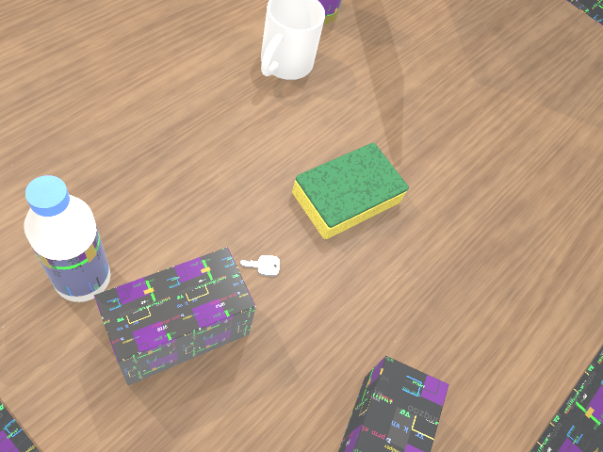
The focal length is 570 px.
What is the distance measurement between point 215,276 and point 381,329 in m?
0.195

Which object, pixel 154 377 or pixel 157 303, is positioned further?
pixel 154 377

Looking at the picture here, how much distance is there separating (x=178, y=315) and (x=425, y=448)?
237 millimetres

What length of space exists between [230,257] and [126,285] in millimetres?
95

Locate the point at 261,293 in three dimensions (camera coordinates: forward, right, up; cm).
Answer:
(60.5, -4.2, -7.1)

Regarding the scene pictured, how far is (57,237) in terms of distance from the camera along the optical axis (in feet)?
1.526

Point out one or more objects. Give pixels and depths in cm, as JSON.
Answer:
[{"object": "mug", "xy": [289, 41], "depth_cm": 70.2}, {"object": "key", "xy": [264, 265], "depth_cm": 61.7}, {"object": "box", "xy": [176, 314], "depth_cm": 49.6}, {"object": "bottle", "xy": [65, 240], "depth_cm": 46.9}]

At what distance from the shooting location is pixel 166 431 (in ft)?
1.719

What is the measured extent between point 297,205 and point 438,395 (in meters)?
0.268

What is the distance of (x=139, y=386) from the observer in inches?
21.24

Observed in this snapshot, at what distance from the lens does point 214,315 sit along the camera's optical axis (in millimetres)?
501

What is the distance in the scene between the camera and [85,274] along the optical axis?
1.720ft

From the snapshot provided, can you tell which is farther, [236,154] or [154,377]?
[236,154]

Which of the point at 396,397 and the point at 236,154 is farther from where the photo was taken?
the point at 236,154

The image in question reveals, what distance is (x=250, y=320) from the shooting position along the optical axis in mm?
541

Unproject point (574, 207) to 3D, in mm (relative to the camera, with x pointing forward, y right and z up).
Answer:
(729, 348, 23)

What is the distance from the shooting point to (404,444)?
0.476 m

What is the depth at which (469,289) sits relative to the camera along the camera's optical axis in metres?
0.647
